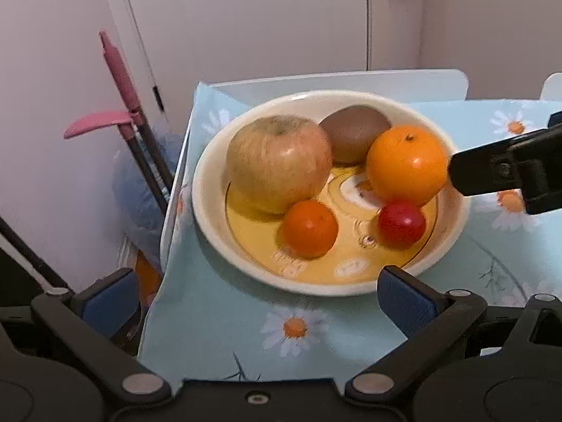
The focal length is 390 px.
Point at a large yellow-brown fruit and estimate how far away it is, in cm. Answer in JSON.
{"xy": [278, 157], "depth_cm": 24.7}
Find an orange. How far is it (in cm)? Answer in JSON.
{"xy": [406, 159], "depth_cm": 25.2}
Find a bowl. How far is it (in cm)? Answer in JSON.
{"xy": [315, 105], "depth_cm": 34.7}
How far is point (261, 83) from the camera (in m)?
0.368
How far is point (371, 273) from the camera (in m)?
0.245
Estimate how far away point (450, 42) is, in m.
0.976
